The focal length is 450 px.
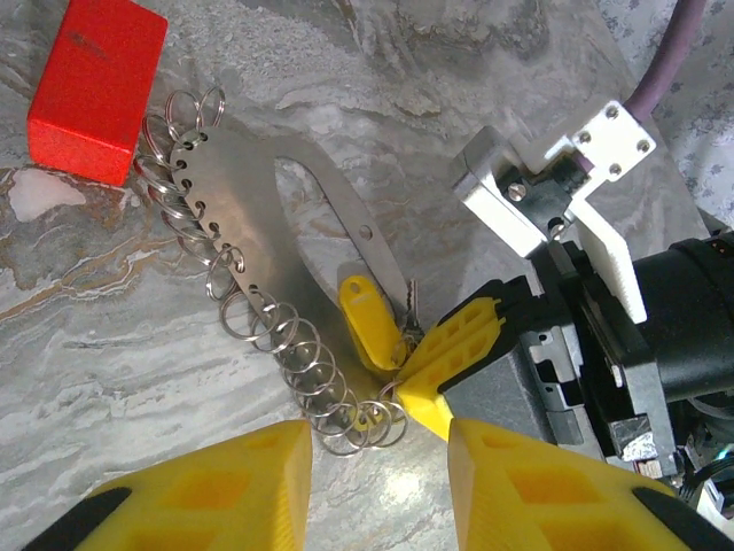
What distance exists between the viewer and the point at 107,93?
147mm

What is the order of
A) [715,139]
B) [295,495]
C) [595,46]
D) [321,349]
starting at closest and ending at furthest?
[295,495]
[321,349]
[595,46]
[715,139]

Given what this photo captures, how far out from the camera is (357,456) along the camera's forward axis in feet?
0.654

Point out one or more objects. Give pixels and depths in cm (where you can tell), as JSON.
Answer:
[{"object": "red block", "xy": [98, 86], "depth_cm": 14.6}, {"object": "keyring", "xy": [247, 246]}, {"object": "tag", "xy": [367, 316], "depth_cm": 21.6}]

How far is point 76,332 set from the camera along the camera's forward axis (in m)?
0.152

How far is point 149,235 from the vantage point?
173 millimetres

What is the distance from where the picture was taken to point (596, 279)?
0.174m

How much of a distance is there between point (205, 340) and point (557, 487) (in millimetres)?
141

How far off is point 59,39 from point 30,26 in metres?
0.040

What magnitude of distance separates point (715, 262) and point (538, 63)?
0.290 meters

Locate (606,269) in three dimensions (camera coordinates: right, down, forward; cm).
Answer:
(8.2, -0.2, 15.7)

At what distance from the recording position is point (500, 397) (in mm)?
174

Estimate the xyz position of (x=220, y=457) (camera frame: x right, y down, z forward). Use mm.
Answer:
(-25, 30, 73)

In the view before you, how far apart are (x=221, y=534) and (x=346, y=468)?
5.88 inches

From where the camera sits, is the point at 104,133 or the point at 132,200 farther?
the point at 132,200

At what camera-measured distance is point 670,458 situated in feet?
0.496

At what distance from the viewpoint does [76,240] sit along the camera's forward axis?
15.8 cm

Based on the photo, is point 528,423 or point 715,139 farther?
point 715,139
